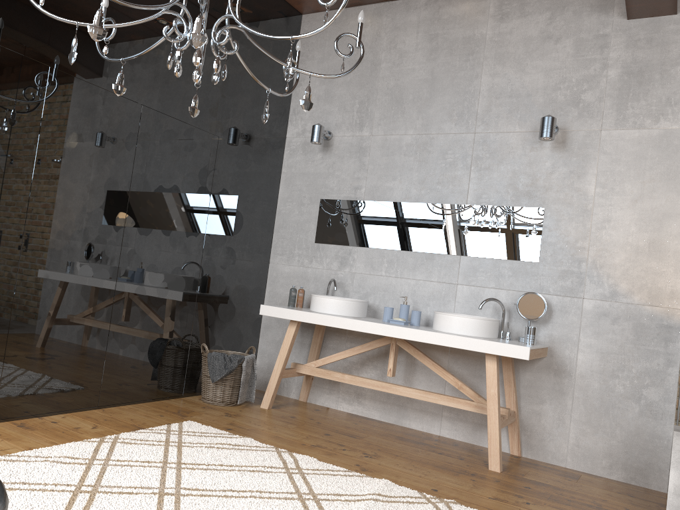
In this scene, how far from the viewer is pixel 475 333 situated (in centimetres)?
377

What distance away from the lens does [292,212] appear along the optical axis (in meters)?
5.13

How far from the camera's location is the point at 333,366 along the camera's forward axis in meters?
4.76

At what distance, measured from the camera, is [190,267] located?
438cm

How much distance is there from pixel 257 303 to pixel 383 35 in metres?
2.48

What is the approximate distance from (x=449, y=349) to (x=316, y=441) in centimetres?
123

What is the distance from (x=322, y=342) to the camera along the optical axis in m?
4.84

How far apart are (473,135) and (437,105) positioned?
397 mm

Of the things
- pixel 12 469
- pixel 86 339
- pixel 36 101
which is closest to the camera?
pixel 12 469

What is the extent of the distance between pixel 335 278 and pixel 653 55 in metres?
2.75

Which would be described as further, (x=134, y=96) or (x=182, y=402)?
(x=182, y=402)

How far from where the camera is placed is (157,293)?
4.13m

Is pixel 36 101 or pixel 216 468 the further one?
pixel 36 101

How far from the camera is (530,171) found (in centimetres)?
414

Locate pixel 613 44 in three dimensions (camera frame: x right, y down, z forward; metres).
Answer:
(1.83, -1.41, 3.95)

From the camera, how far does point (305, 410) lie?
4513mm

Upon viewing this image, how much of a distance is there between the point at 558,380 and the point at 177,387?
2695mm

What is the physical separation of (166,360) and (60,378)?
32.7 inches

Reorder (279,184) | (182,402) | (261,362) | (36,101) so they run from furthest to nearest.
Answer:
(279,184) → (261,362) → (182,402) → (36,101)

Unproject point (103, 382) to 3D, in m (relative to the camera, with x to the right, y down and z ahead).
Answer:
(-1.53, 0.82, 3.80)

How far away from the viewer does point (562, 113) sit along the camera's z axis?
4.07 m

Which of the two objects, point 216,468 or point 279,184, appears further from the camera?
point 279,184

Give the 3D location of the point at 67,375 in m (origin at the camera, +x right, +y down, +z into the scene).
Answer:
(-1.65, 0.73, 3.57)
